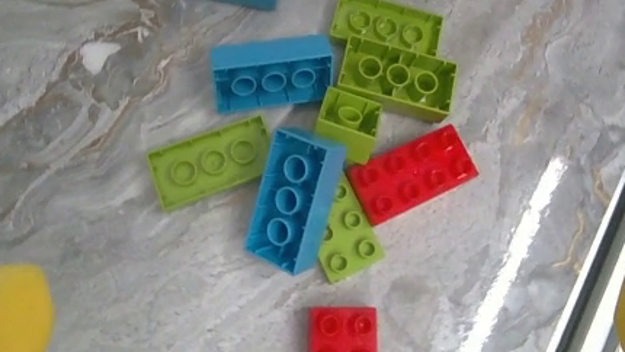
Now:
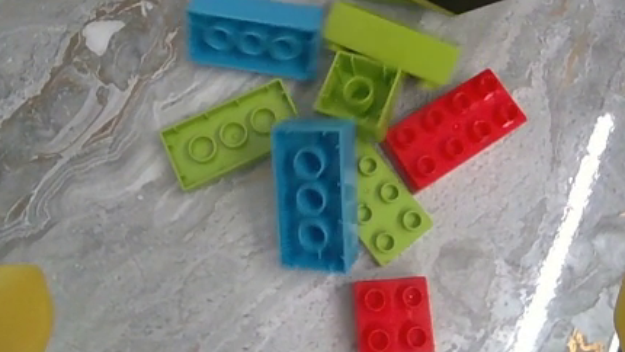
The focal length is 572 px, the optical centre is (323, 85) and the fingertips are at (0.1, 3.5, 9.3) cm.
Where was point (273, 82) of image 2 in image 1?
[255, 117]
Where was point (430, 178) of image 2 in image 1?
[387, 216]
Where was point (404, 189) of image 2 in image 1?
[365, 220]
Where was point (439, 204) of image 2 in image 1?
[394, 242]
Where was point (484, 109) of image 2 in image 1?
[442, 160]
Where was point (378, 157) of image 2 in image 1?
[348, 187]
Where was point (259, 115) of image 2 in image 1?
[239, 146]
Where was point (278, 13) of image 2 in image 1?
[266, 56]
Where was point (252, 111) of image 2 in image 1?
[232, 142]
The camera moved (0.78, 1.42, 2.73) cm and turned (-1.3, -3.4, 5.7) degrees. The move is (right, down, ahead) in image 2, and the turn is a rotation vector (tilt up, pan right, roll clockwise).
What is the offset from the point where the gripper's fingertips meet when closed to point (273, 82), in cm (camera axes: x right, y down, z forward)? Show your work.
Same point in image 1: (255, 117)
Lens distortion: small
With the camera's turn undone = (255, 117) rotated by (1.3, 3.4, -5.7) degrees = (292, 109)
Shift in y = 109 - 82 = 27 px
Pixels from centre = 109 - 85 = 24 px
Depth = (focal length × move down - pixels from centre × move ahead) / shift = (572 × 1.42 - 24 × 2.73) / 27 = (812.24 - 65.52) / 27 = 746.72 / 27 = 27.7 cm
Right of the camera = (x - centre x) × depth / focal length = (273 - 323) × 27.7 / 572 = -2.4 cm
Down from the camera = (y - centre y) × depth / focal length = (82 - 85) × 27.7 / 572 = -0.1 cm
Offset = (right, down, depth) - fingertips = (-2.4, -0.1, 27.7) - (0.1, 3.5, 9.3) = (-2.5, -3.6, 18.4) cm
Between the fingers? no
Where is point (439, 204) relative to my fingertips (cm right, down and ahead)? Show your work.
Same point in image 1: (394, 242)
Lens distortion: small
With the camera's turn undone = (394, 242) rotated by (1.3, 3.4, -5.7) degrees = (443, 220)
Shift in y = 220 - 204 = 16 px
Pixels from centre = 220 - 85 = 135 px
Depth = (focal length × move down - pixels from centre × move ahead) / shift = (572 × 1.42 - 135 × 2.73) / 16 = (812.24 - 368.55) / 16 = 443.69 / 16 = 27.7 cm
Right of the camera = (x - centre x) × depth / focal length = (439 - 323) × 27.7 / 572 = 5.6 cm
Down from the camera = (y - centre y) × depth / focal length = (204 - 85) × 27.7 / 572 = 5.8 cm
Offset = (right, down, depth) - fingertips = (5.6, 5.8, 27.7) - (0.1, 3.5, 9.3) = (5.5, 2.3, 18.4) cm
Between the fingers? no
